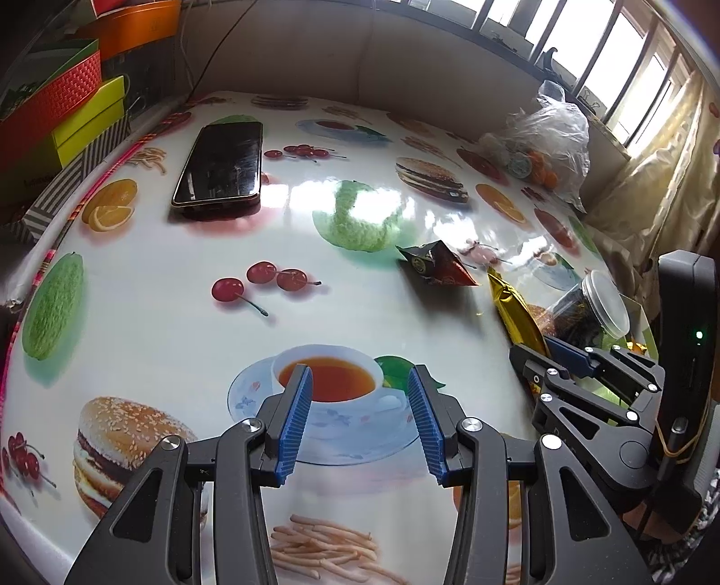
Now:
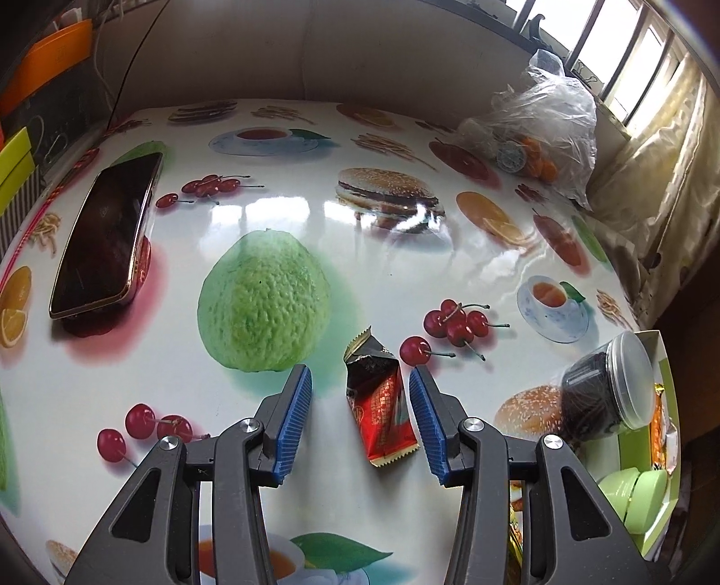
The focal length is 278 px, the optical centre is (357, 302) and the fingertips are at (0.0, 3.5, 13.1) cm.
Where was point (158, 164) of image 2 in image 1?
[262, 129]
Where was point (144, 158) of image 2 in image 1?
[244, 123]
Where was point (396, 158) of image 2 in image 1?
[432, 156]
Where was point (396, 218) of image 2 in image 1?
[435, 191]
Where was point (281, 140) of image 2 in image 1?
[350, 131]
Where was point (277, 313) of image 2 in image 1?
[367, 224]
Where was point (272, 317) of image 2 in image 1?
[364, 225]
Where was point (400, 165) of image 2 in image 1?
[436, 160]
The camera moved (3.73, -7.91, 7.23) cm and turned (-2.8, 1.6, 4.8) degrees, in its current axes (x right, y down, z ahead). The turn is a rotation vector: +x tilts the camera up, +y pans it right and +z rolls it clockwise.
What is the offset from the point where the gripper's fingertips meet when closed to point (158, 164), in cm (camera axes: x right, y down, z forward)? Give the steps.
Same point in image 1: (262, 129)
Lens distortion: too large to triangulate
Depth by eye ≈ 16.6 cm
Right of the camera ≈ -16.8 cm
Down from the camera ≈ -11.6 cm
From the fingertips = (right, down, depth) − fingertips = (-16.8, -11.6, 16.6) − (0.0, 3.5, 13.1) = (-16.8, -15.1, 3.5) cm
Between the fingers? no
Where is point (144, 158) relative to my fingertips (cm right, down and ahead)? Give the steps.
Same point in image 1: (244, 123)
Lens distortion: too large to triangulate
Depth by eye ≈ 16.7 cm
Right of the camera ≈ -19.2 cm
Down from the camera ≈ -12.9 cm
From the fingertips = (right, down, depth) − fingertips = (-19.2, -12.9, 16.7) − (0.0, 3.5, 13.1) = (-19.2, -16.4, 3.6) cm
Between the fingers? no
